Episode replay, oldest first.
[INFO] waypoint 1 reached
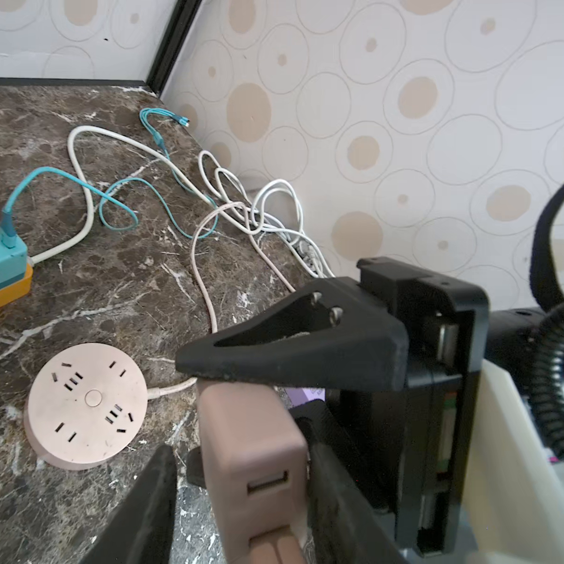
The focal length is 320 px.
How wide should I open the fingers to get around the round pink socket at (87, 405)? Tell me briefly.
I'd estimate 9.9 cm.

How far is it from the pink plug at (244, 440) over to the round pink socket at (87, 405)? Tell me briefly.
Approximately 24.5 cm.

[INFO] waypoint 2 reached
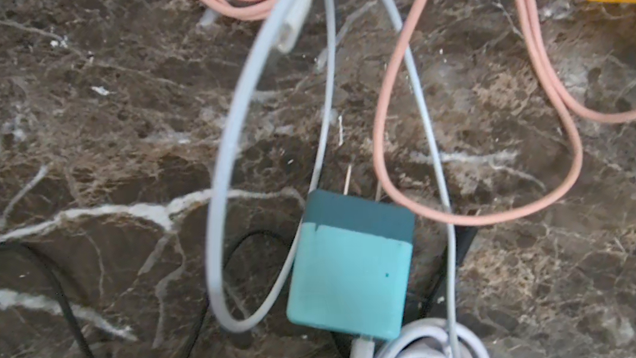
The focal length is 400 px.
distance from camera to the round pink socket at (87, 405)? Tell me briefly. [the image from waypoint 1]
Roughly 28.0 cm from the viewpoint.

